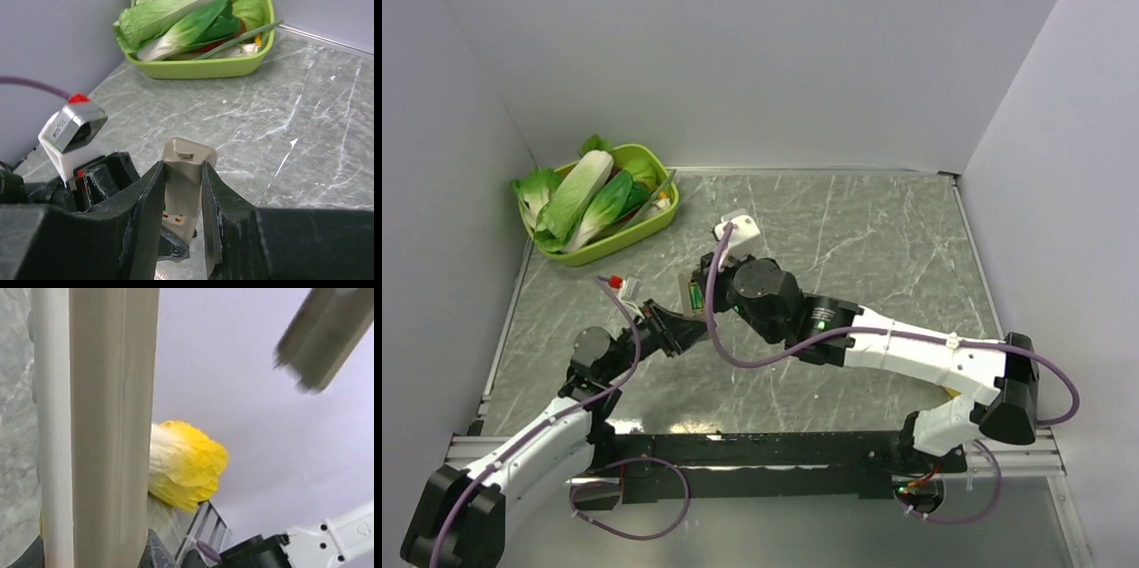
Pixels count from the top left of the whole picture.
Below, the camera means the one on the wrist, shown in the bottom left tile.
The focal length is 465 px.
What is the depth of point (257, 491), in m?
0.81
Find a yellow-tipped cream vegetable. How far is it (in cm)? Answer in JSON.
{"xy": [187, 463], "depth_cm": 62.2}
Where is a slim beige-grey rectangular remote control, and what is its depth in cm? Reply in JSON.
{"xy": [98, 375], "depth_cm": 7.5}
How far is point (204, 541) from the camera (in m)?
0.74
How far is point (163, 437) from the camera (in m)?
0.60
